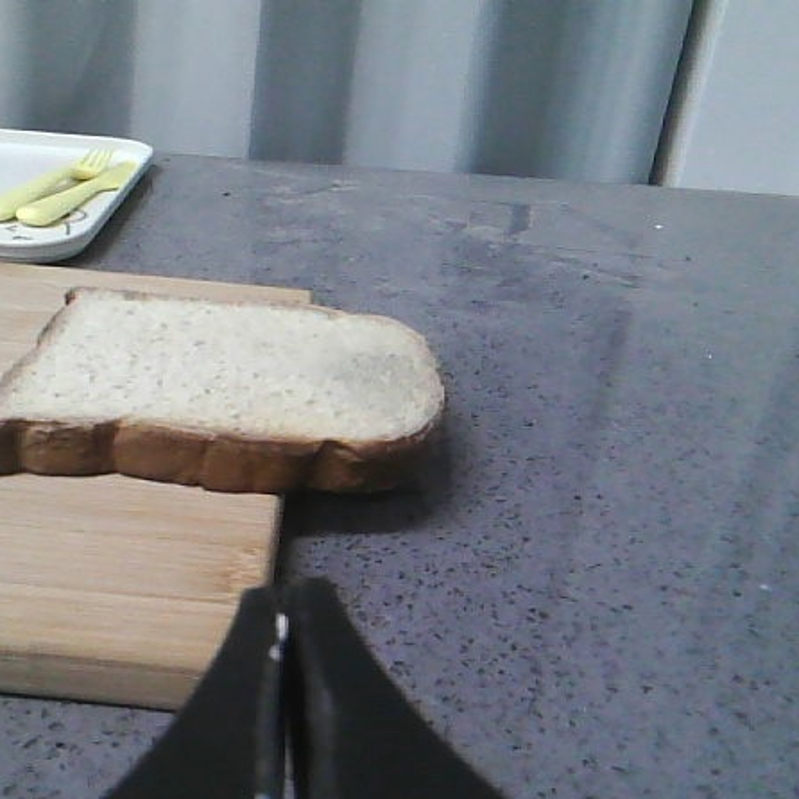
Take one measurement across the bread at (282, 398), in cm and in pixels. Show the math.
Real span ≈ 13.6 cm
Edge pixels: (0, 379), (443, 409)
Span in pixels = √((443 - 0)² + (409 - 379)²) = 444 px
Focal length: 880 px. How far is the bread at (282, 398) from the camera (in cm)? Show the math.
Depth = focal length × real span / span in pixels = 880 × 13.6 / 444 = 27.0 cm
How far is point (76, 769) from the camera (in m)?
0.186
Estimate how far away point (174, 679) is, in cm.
19.5
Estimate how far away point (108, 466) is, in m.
0.256
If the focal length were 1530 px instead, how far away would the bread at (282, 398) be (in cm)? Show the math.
Depth = focal length × real span / span in pixels = 1530 × 13.6 / 444 = 46.9 cm
